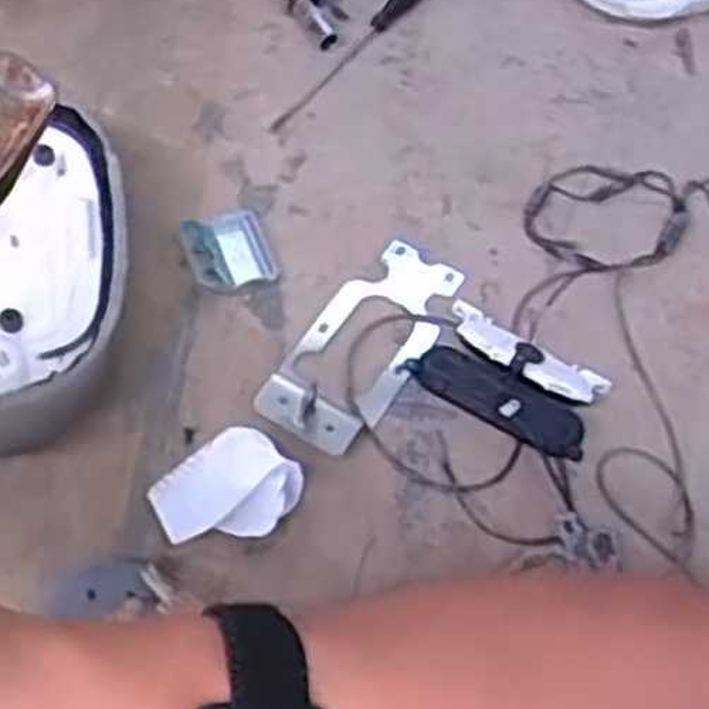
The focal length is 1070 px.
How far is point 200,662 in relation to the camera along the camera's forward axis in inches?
9.80

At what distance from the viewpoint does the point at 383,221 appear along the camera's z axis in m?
1.087

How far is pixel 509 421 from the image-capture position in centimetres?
92.6

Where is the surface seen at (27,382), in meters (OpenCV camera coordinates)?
(-0.258, 0.022, 0.828)

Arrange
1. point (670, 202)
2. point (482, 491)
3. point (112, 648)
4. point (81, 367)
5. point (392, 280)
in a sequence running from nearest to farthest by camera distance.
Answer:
point (112, 648), point (81, 367), point (482, 491), point (392, 280), point (670, 202)

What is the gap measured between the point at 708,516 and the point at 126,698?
795 mm

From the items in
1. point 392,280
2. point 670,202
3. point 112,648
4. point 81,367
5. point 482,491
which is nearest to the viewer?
point 112,648

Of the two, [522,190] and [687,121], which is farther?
[687,121]

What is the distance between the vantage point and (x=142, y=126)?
111.3 centimetres

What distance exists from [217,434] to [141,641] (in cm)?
66.2

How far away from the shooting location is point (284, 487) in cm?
87.0

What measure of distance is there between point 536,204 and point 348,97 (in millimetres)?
234

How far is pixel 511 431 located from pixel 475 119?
1.343ft

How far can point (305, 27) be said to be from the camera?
1232mm

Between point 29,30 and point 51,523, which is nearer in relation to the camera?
point 51,523

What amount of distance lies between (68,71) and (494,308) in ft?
1.744

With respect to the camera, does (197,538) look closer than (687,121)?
Yes

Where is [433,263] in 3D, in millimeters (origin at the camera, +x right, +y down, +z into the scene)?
(76, -90, 1072)

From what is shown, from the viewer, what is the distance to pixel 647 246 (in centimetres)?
111.7

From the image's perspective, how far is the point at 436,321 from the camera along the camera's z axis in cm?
102.1

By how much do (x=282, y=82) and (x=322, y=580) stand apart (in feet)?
1.912

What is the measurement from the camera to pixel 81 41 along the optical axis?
3.825 ft

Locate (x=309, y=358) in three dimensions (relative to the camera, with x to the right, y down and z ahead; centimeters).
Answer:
(-4.1, 0.3, 97.5)
